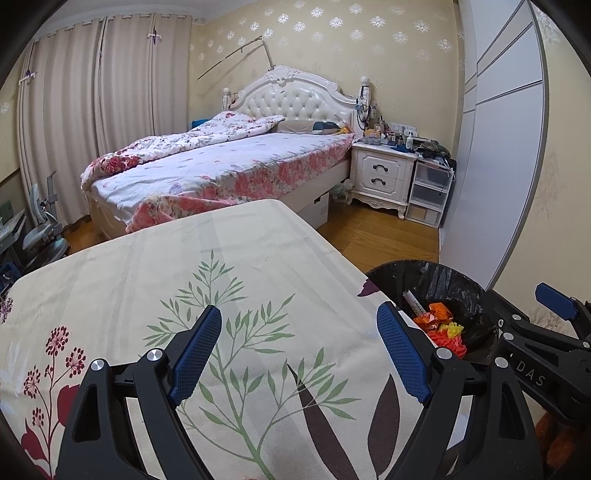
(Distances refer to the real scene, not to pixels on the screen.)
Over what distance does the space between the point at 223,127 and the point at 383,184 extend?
170.2 centimetres

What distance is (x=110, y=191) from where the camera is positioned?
72.5 cm

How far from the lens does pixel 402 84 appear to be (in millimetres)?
1527

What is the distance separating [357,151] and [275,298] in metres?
1.742

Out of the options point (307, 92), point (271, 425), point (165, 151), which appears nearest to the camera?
point (271, 425)

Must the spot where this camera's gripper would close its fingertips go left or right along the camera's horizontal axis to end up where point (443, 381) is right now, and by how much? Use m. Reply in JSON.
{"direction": "right", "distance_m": 0.048}

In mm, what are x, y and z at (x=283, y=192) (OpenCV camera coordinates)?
(-74, -274, 1096)

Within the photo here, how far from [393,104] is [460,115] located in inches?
25.59

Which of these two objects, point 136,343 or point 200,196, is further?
point 200,196

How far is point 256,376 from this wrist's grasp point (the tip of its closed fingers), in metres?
0.094

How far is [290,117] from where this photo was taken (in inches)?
85.03

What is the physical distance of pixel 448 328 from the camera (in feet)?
1.039

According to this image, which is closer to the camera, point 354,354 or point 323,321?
point 354,354

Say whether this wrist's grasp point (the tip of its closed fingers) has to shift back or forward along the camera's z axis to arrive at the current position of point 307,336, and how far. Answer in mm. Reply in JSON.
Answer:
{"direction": "forward", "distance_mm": 78}

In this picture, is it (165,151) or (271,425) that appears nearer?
(271,425)

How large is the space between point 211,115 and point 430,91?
112.05 inches

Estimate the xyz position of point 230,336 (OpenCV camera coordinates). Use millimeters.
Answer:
(-68, 88, 206)

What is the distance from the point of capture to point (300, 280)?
0.905ft

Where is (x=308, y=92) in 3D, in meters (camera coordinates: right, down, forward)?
(0.096, -1.601, 1.930)

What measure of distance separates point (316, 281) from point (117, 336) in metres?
0.255

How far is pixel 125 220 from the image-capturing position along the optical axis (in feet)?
1.976

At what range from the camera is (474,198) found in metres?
0.796

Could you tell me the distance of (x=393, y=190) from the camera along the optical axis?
5.615 feet

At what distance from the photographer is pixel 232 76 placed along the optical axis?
7.421ft

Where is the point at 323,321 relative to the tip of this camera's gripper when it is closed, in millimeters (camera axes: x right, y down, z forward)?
(25, 40, 92)

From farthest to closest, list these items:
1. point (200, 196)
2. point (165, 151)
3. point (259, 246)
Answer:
point (165, 151) > point (200, 196) > point (259, 246)

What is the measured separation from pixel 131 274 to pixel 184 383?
0.301 metres
